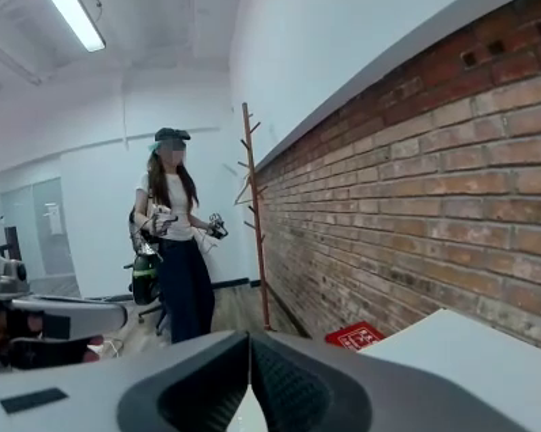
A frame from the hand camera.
how far away is pixel <396, 220> from the camera in this shot
Report lengths in feet. Just the number.

2.1

Estimate the real-world distance between pixel <135, 175> and pixel <210, 56>. Report lengths in feet. Just the number.

6.5

Pixel <135, 175> and pixel <299, 175>: which is further from the camera?

pixel <135, 175>

What's the camera-distance offset of pixel <210, 56> beyond pixel <318, 56>? Report lengths in feet. Just the number.

5.7

What is the direct line distance between pixel <396, 220> and pixel <269, 208>? Report lengths in feet. Just the number.

5.1

